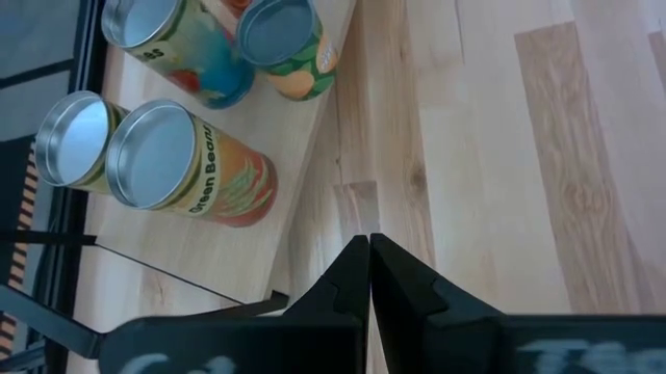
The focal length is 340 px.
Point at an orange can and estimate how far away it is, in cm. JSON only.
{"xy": [183, 170], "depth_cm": 18.7}
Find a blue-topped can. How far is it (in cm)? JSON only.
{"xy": [168, 31], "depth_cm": 22.6}
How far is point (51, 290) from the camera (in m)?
0.371
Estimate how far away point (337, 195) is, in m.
0.309
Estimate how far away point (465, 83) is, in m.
0.294
